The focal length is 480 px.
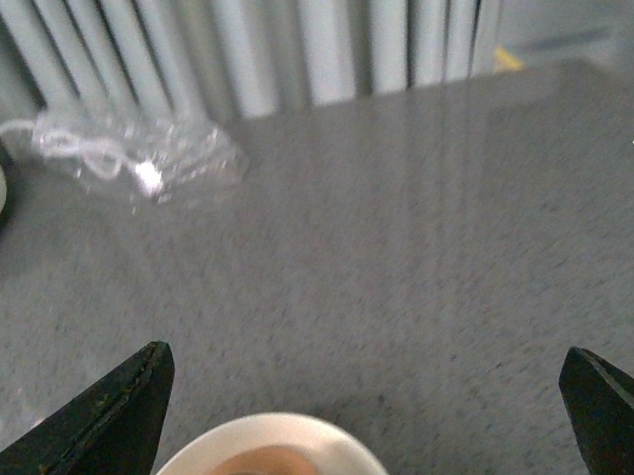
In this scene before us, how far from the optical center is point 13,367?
1.129 ft

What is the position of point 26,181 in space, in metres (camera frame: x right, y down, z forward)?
(-0.340, -0.066, 0.563)

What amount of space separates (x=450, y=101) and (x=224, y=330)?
0.40 metres

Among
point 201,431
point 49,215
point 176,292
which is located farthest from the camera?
point 49,215

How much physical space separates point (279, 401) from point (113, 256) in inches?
9.02

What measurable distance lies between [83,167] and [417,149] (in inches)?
14.30

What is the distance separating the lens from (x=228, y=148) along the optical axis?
0.51 meters

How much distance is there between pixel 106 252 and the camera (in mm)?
438

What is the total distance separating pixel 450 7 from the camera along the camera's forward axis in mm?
554

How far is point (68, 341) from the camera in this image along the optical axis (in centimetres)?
35.7

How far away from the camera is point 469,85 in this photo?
1.987 feet

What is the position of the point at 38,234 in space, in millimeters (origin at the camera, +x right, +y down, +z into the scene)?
(-274, -3, 473)

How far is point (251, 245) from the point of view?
0.42 metres

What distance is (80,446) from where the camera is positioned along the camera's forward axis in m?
0.07

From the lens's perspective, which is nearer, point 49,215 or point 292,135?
point 49,215

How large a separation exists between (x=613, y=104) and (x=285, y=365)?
461 millimetres

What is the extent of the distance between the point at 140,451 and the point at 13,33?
544 millimetres

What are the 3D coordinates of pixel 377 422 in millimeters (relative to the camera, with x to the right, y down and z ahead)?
(35, 106, 274)

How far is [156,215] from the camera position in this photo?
474mm

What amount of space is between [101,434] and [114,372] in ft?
0.05

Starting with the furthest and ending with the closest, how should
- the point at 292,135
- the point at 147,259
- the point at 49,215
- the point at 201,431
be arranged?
1. the point at 292,135
2. the point at 49,215
3. the point at 147,259
4. the point at 201,431

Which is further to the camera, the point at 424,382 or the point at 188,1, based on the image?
the point at 188,1

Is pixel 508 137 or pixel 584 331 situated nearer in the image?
pixel 584 331
